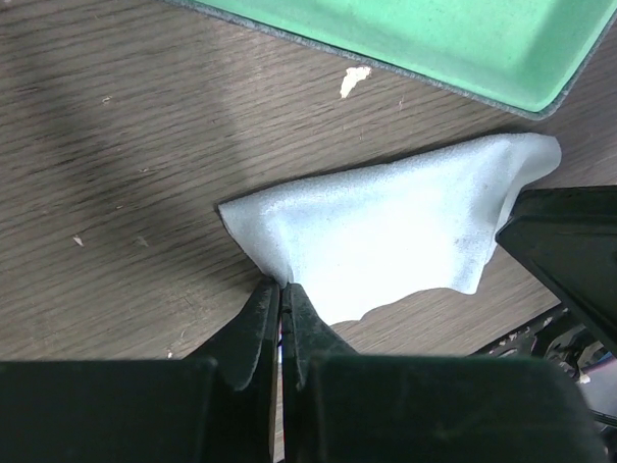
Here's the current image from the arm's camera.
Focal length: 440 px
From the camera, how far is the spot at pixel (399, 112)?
Roughly 14 cm
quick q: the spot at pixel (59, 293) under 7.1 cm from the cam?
Nope
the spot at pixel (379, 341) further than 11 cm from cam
Yep
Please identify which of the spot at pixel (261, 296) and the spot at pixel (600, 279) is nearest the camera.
The spot at pixel (261, 296)
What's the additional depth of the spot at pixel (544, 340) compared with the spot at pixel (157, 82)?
Roughly 21 cm
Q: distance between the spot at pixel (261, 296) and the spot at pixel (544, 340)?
Roughly 26 cm
